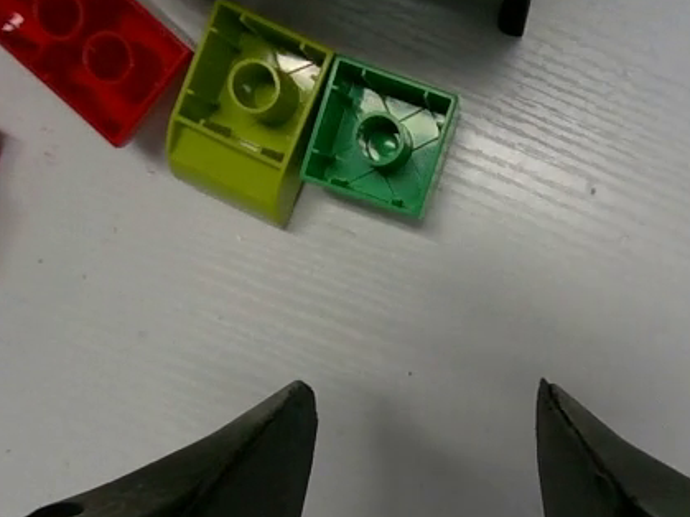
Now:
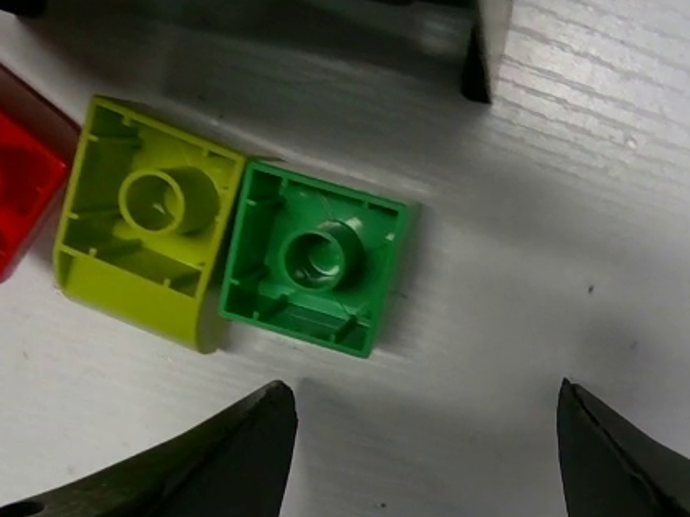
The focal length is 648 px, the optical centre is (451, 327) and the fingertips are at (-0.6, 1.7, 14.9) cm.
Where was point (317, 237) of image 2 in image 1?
[383, 122]
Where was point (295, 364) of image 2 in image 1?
[350, 240]
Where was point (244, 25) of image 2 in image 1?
out of view
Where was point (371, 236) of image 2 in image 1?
[422, 130]
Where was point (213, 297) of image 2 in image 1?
[294, 168]
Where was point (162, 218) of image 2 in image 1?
[260, 99]
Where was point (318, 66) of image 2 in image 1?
[386, 0]
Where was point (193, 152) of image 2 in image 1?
[290, 48]
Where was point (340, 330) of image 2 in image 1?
[393, 201]
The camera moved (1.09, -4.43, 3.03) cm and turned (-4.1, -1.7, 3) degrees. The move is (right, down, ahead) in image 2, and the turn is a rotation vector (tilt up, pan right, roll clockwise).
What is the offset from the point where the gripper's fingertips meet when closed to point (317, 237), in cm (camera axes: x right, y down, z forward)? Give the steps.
Match in image 1: (383, 122)
Lens distortion: small
Corrected for the turn = (383, 122) rotated by (4.1, 1.7, -3) degrees = (389, 74)
Shift in y = 74 - 237 = -163 px
Pixels from centre = 74 - 327 = -253 px
Depth = (focal length · move down - pixels from centre · move ahead) / shift = (648 · (-4.43) - (-253) · 3.03) / (-163) = (-2870.64 - (-766.59)) / (-163) = -2104.05 / (-163) = 12.9 cm
Right of the camera = (x - centre x) · depth / focal length = (317 - 451) · 12.9 / 648 = -2.7 cm
Down from the camera = (y - centre y) · depth / focal length = (237 - 327) · 12.9 / 648 = -1.8 cm
Offset = (right, down, depth) - fingertips = (-2.7, -1.8, 12.9) - (-0.6, 1.7, 14.9) = (-2.1, -3.5, -2.0) cm
If I closed now, would that point be between the fingertips? no
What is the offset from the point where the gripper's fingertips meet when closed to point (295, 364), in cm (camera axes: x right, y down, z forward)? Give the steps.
Match in image 1: (350, 240)
Lens distortion: small
Corrected for the turn = (350, 240) rotated by (4.1, 1.7, -3) degrees = (363, 198)
Shift in y = 198 - 364 = -166 px
Pixels from centre = 198 - 327 = -129 px
Depth = (focal length · move down - pixels from centre · move ahead) / shift = (648 · (-4.43) - (-129) · 3.03) / (-166) = (-2870.64 - (-390.87)) / (-166) = -2479.77 / (-166) = 14.9 cm
Right of the camera = (x - centre x) · depth / focal length = (295 - 451) · 14.9 / 648 = -3.6 cm
Down from the camera = (y - centre y) · depth / focal length = (364 - 327) · 14.9 / 648 = 0.9 cm
Offset = (right, down, depth) - fingertips = (-3.6, 0.9, 14.9) - (-0.6, 1.7, 14.9) = (-3.0, -0.8, 0.0) cm
If I closed now, would that point be between the fingertips? maybe
